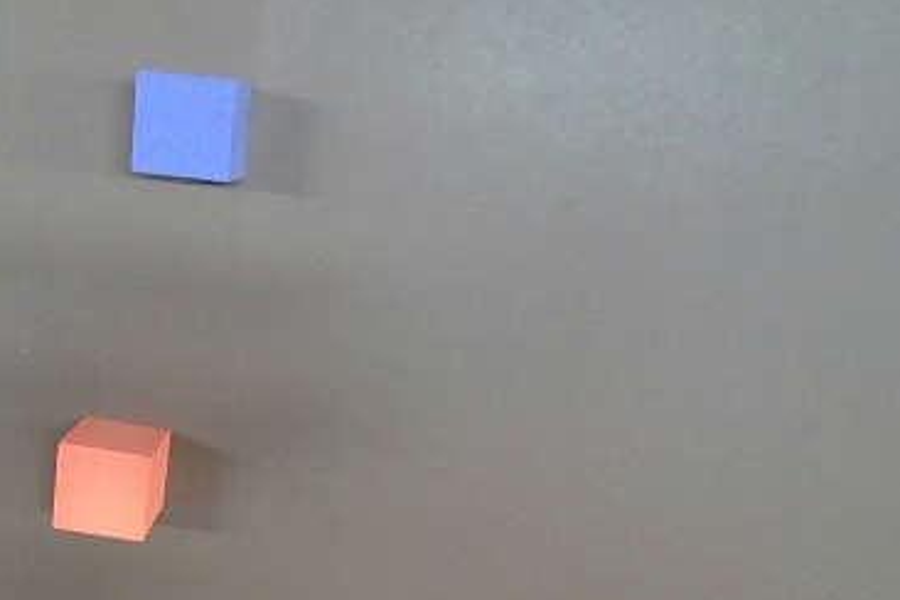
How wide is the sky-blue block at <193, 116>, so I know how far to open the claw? ~67 mm
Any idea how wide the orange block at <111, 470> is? ~70 mm
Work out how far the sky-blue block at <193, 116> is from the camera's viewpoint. ~561 mm
